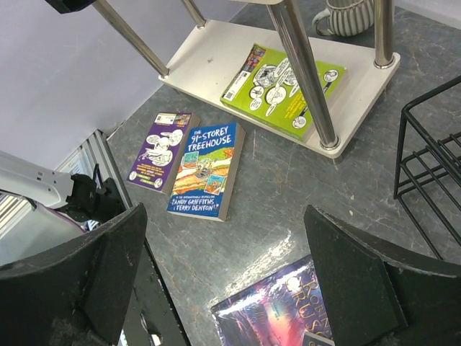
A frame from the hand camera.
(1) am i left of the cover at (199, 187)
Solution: No
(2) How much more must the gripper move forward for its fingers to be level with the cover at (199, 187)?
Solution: 0.268 meters
